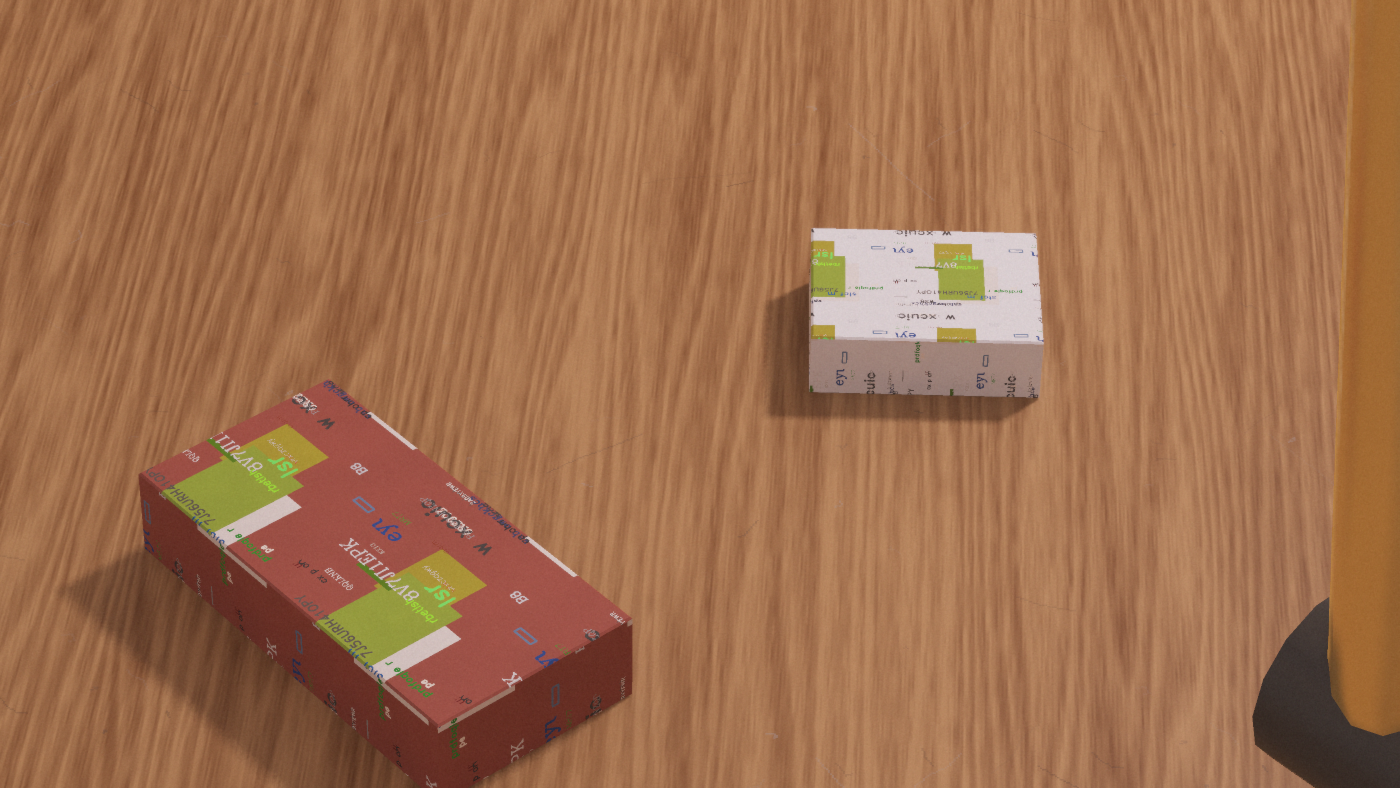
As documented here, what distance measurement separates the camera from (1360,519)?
3.927 feet

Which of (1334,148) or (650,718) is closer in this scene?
(650,718)

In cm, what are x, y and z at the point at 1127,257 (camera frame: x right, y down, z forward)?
(17.4, -5.6, 173.7)

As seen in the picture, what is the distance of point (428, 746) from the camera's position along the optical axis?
4.829 ft

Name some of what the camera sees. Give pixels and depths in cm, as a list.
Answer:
- box (924,313): 166.1 cm

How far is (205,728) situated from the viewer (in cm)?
151.2

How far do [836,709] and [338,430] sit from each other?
216 mm

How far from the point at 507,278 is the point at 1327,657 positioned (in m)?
0.541

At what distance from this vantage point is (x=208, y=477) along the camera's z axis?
1.562 metres

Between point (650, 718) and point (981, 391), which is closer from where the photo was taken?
point (650, 718)

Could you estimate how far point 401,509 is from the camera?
1.549 meters

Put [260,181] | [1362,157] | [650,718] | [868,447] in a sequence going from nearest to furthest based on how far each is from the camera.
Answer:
[1362,157] < [650,718] < [868,447] < [260,181]

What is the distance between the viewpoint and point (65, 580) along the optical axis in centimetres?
157.3

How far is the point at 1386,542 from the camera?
3.923 feet

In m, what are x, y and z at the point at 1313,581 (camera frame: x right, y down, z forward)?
(0.227, 0.069, 1.583)

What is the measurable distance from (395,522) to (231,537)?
0.194 feet

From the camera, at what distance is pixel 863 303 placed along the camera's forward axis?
1.665 metres

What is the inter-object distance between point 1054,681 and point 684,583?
14.3 cm
